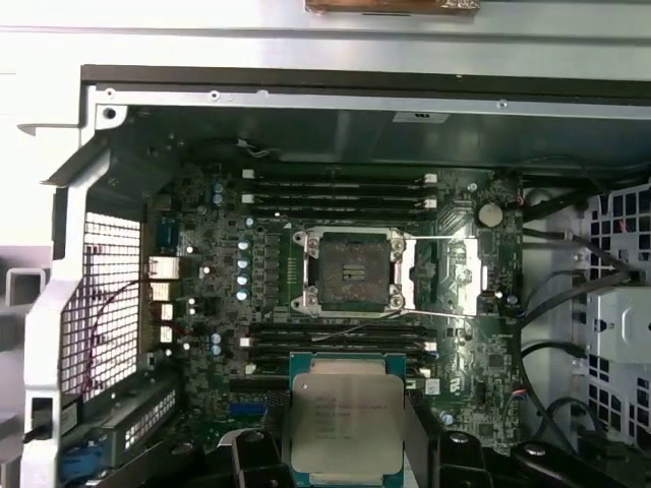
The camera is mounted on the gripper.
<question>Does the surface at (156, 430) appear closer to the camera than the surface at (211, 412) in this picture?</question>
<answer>Yes</answer>
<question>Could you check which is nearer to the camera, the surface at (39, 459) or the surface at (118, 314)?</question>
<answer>The surface at (39, 459)</answer>
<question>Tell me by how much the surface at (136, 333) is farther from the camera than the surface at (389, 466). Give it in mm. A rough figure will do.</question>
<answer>About 146 mm</answer>
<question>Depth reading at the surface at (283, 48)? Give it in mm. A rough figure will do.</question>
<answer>About 364 mm</answer>
